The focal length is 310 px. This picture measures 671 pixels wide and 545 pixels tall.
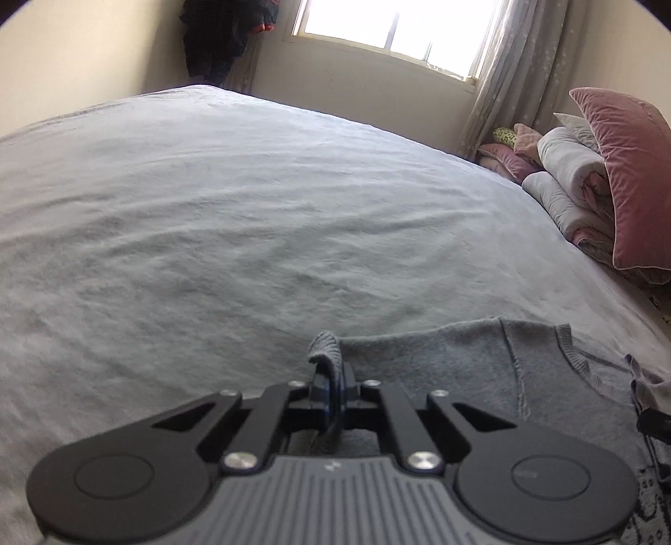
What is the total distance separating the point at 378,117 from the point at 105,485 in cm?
221.6

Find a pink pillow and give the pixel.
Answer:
(629, 176)

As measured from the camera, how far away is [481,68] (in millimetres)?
1511

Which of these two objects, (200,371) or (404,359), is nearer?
(200,371)

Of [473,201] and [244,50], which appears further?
[244,50]

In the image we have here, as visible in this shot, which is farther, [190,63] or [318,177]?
[190,63]

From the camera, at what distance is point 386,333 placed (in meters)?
0.194

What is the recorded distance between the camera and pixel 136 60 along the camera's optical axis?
3.641ft

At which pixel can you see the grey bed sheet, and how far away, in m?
[210, 235], 0.226 m

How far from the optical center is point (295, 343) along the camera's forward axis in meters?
0.168

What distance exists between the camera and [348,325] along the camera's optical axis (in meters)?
0.190

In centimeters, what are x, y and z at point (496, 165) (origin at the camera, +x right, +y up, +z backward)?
(92.3, 72.6, -147.8)

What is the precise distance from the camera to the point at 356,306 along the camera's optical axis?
0.677 ft

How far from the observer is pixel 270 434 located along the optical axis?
0.227 feet

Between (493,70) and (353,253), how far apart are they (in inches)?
79.30

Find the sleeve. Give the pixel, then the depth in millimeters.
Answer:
[440,361], 184 millimeters

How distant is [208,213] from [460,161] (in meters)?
1.044

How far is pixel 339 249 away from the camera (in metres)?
0.259

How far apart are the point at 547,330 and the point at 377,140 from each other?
0.746m

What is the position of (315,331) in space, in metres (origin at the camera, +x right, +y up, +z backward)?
(-0.010, -0.021, -0.179)
